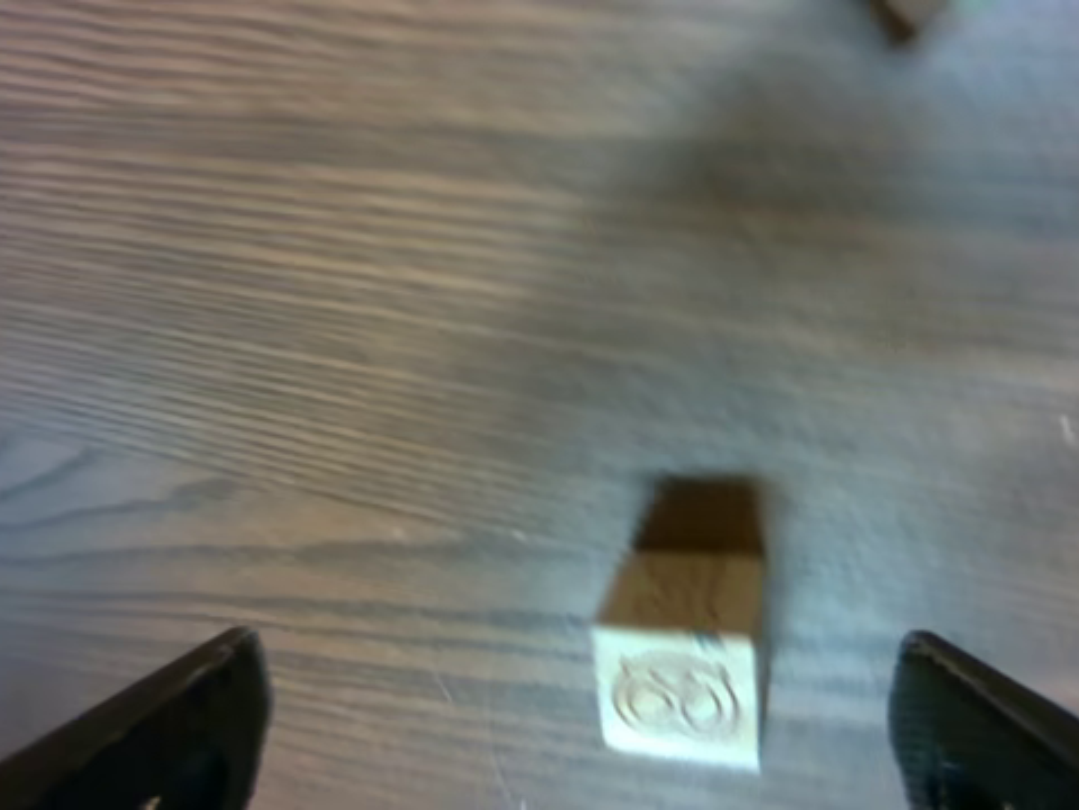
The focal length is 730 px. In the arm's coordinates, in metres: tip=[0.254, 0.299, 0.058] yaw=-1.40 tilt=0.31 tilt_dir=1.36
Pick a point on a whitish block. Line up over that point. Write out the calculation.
Whitish block: at (679, 622)
Going straight down, the gripper lands at: (664, 474)
Error right in the picture ≈ 0.008 m
Error up in the picture ≈ -0.017 m
Picture right, in the arm's axes = (cos(yaw), sin(yaw)) = (cos(-1.40), sin(-1.40)) = (0.170, -0.985)
Picture up, in the arm's axes = (-sin(yaw), cos(yaw)) = (0.985, 0.170)
Move = error right · picture right + error up · picture up = 0.008 · (0.170, -0.985) + (-0.017) · (0.985, 0.170) = (-0.015, -0.011) m
New position = tip + move = (0.254, 0.299) + (-0.015, -0.011) = (0.239, 0.288) m
Length of the move = √((-0.015)² + (-0.011)²) = 0.019 m
Lined up already (within 0.02 m)? 0.019 < 0.02, so yes
